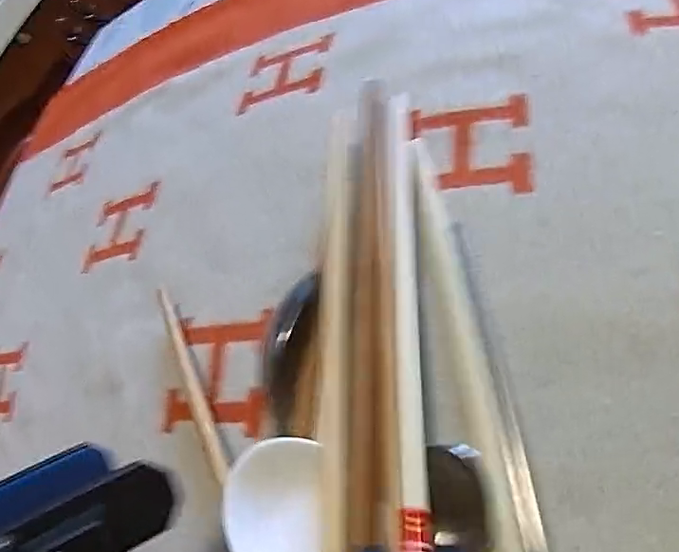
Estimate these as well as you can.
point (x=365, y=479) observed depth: 13 centimeters
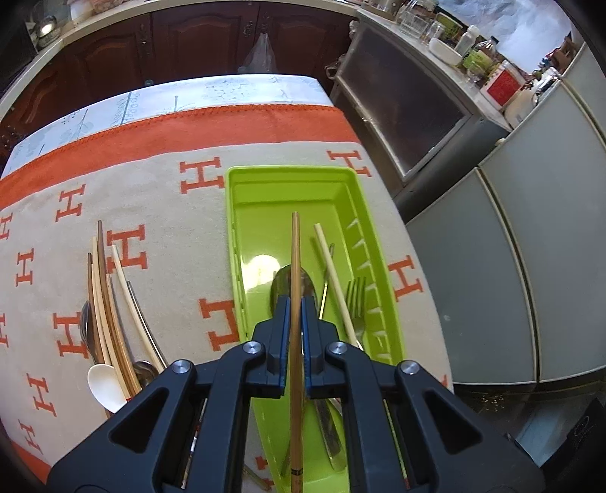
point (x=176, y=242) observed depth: 19 centimeters
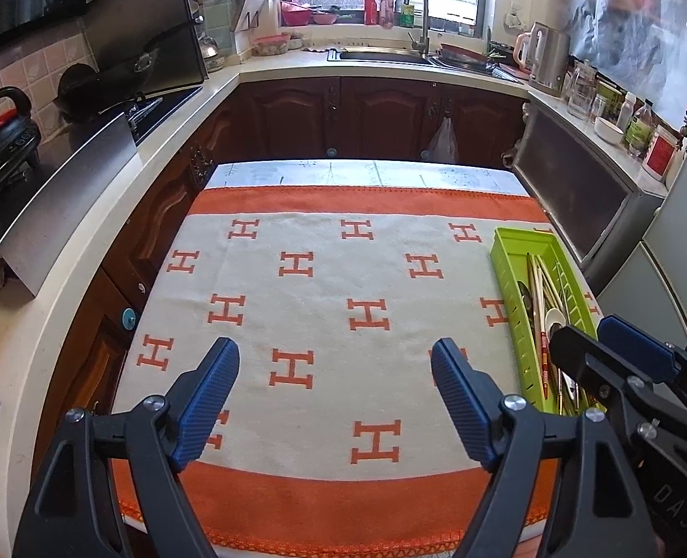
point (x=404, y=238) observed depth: 44 centimeters
